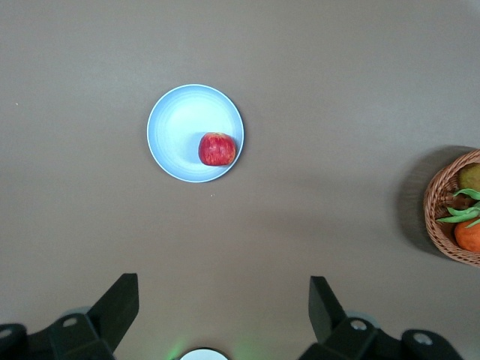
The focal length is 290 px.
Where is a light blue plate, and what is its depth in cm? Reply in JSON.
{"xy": [192, 110], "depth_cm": 60.1}
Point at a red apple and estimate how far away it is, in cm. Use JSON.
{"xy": [217, 151], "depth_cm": 55.5}
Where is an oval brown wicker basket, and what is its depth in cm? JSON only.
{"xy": [444, 184], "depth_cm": 56.9}
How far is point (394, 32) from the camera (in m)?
0.578
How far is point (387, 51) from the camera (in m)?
0.585
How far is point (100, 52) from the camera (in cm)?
59.0
